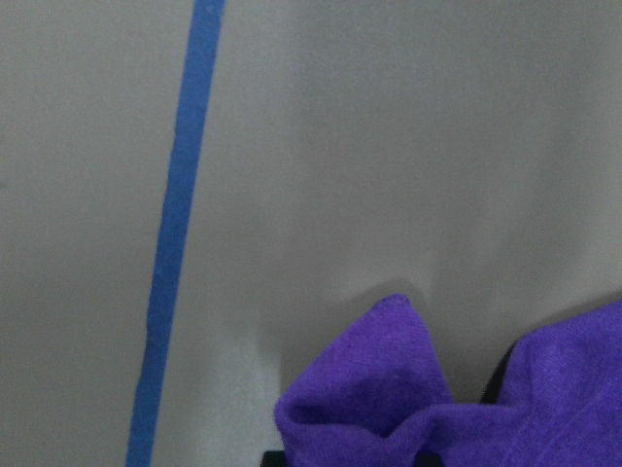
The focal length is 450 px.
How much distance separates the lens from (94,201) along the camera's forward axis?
161mm

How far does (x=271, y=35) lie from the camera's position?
151mm

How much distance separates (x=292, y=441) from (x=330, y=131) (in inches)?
4.01

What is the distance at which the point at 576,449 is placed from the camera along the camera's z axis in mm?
163

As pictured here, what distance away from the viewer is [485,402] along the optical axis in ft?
0.580

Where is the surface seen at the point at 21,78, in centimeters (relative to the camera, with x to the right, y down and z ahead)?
(-9.9, -5.2, 15.3)

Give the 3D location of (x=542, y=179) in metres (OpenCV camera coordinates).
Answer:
(0.082, -0.019, 0.160)

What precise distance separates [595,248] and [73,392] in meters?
0.205

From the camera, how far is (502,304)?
169 mm

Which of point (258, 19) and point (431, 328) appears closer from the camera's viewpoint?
point (258, 19)

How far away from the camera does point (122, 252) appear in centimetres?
16.4

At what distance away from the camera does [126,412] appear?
0.177 metres

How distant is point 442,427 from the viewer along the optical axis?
14.7 centimetres

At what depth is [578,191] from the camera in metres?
0.161

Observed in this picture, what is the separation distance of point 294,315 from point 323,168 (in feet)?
0.183

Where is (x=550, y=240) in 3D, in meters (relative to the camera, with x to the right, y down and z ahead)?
(0.087, 0.003, 0.165)

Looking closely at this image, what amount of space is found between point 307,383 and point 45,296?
10.3cm

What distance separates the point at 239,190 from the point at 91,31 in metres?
0.071

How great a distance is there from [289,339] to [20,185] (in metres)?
0.111
